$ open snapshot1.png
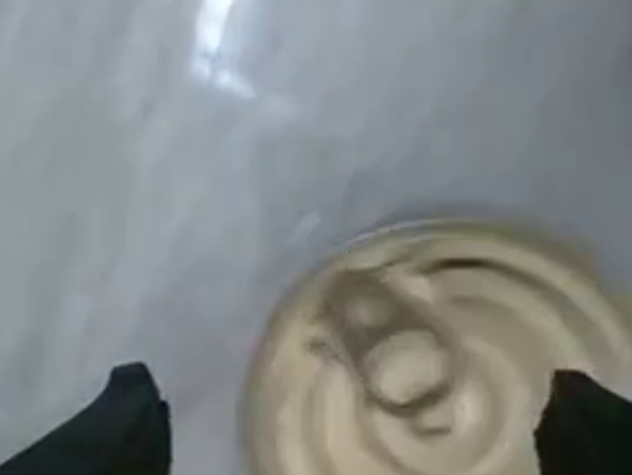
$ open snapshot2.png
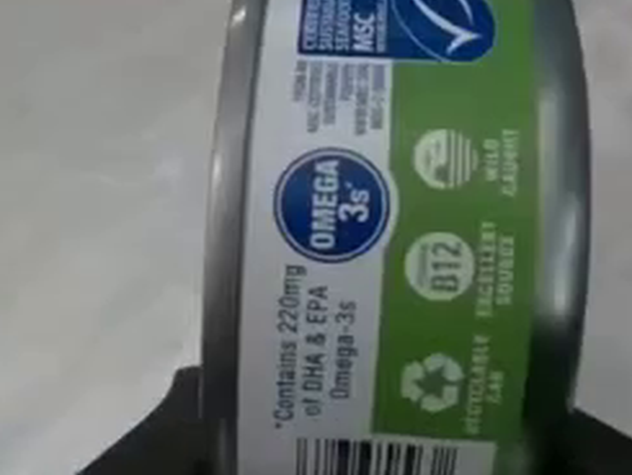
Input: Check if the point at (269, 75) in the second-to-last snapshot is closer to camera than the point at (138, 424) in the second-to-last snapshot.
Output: No.
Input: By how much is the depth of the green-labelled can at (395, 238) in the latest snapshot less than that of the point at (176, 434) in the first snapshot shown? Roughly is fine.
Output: 6 inches.
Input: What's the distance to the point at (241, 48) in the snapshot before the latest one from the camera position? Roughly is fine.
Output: 8 inches.
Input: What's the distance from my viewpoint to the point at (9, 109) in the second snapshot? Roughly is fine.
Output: 7 inches.
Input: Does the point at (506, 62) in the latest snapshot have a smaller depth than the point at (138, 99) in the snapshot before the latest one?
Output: Yes.
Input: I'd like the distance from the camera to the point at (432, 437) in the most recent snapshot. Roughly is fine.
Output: 3 inches.
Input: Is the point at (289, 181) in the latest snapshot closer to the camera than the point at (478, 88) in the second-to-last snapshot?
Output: Yes.
